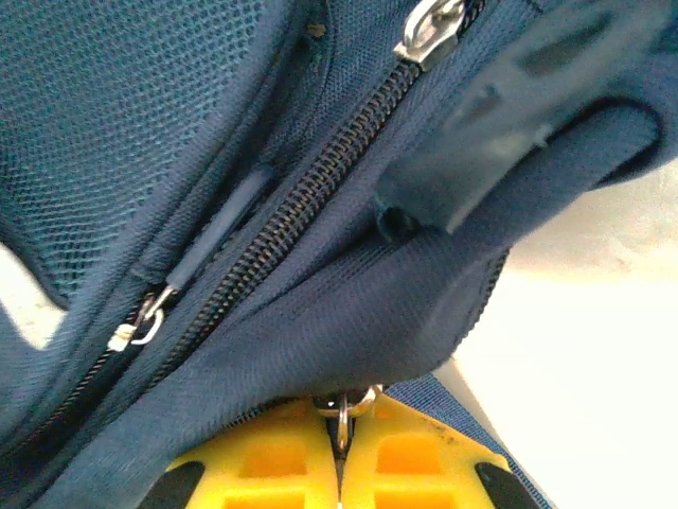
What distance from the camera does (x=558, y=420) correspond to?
0.149 meters

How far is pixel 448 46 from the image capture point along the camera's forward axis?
3.36 inches

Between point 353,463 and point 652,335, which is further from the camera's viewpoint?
point 652,335

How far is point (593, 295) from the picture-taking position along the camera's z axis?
0.472ft

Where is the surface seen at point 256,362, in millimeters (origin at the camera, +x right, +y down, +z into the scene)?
(-16, 20, 81)

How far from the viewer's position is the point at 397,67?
0.089 meters

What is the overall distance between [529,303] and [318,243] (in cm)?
9.9

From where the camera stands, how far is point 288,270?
8.8 centimetres

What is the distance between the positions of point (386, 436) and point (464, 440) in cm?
1.3

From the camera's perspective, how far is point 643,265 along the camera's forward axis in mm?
139

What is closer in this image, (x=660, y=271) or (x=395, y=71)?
(x=395, y=71)

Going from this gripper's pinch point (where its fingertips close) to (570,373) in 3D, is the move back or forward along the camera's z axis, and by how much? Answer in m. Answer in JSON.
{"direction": "forward", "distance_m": 0.054}

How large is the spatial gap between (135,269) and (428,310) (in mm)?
64

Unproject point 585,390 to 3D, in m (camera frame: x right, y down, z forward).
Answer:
(0.087, 0.046, 0.146)

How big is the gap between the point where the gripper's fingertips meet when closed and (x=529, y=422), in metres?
0.095

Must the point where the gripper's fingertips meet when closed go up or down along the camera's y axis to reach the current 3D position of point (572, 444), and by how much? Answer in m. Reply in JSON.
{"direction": "down", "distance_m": 0.031}

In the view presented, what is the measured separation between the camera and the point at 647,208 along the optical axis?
0.138 meters

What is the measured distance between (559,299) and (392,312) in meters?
0.097

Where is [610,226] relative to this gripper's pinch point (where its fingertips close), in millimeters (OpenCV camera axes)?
(93, -47, 48)

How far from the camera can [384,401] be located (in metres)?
0.085

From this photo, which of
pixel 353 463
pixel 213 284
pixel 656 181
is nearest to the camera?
pixel 353 463

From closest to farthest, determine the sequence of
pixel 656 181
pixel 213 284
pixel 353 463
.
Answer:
1. pixel 353 463
2. pixel 213 284
3. pixel 656 181

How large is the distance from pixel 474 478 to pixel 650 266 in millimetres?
120

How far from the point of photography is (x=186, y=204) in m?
0.093

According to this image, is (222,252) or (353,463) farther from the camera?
(222,252)

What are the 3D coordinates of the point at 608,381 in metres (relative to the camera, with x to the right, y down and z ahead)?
(0.093, 0.042, 0.143)

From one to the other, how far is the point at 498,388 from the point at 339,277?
0.103 metres
